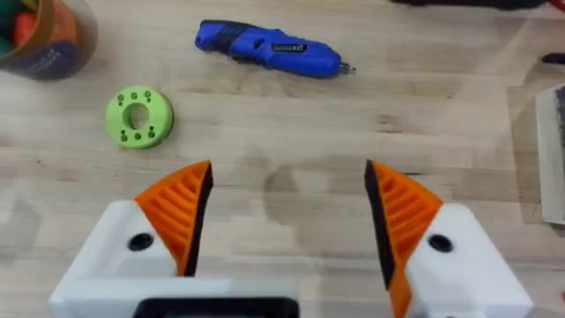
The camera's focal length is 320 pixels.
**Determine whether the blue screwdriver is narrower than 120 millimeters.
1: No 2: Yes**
2

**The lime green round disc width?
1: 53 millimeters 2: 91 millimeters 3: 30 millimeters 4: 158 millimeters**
2

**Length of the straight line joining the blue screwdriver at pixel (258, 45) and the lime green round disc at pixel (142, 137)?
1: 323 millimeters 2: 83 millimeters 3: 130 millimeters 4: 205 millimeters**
4

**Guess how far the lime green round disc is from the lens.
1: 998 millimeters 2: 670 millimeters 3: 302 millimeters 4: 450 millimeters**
4

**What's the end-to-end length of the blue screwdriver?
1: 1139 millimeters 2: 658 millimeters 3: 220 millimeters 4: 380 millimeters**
3

